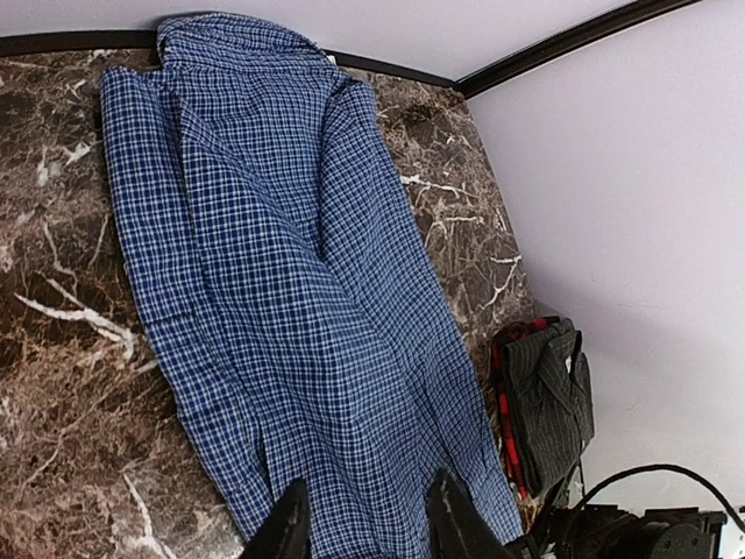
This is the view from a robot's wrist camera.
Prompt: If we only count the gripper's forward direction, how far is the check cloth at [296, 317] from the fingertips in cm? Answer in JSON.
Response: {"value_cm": 16.2}

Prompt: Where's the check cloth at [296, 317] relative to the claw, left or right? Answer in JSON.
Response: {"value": "left"}

